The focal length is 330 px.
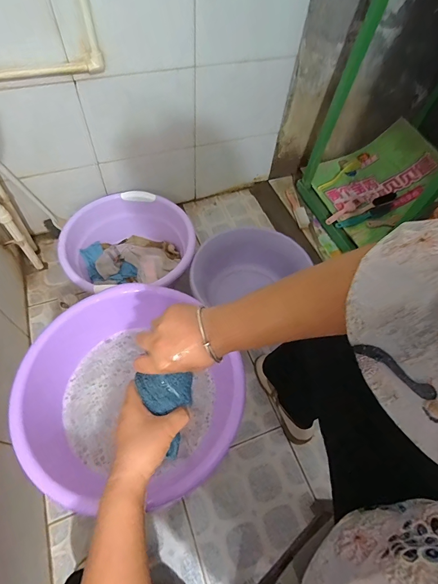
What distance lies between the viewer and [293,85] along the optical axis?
104.5 centimetres

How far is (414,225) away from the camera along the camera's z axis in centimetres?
27.2

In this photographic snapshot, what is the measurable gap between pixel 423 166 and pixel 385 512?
119.2 cm

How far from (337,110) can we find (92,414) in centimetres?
106.4

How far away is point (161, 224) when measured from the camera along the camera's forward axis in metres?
1.084

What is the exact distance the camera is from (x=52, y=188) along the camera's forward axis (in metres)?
1.025

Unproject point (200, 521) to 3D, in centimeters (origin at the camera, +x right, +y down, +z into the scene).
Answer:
(-4.2, 52.5, 74.5)

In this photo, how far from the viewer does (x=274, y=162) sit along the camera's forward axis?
1.269m

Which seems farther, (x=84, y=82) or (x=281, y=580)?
(x=84, y=82)

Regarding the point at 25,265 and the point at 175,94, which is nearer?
the point at 175,94

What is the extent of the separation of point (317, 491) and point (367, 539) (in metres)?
0.460

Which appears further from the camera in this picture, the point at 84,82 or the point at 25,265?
the point at 25,265

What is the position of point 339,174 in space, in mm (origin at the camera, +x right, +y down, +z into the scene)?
(461, -453, 1248)

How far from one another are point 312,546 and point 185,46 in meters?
1.127

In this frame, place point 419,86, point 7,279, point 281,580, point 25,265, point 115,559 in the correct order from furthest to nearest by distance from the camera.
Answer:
1. point 419,86
2. point 25,265
3. point 7,279
4. point 281,580
5. point 115,559

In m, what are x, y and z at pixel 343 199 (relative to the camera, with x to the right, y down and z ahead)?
(0.457, -0.341, 1.196)

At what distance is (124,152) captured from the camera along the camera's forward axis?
3.366ft

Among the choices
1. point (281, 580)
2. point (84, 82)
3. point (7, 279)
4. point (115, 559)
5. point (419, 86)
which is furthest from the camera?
point (419, 86)

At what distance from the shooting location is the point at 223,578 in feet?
2.267

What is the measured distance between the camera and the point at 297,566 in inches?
20.40

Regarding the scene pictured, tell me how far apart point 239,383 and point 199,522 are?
42.9 centimetres

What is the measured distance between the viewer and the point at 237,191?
4.280 ft

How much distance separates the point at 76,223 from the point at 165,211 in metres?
0.277
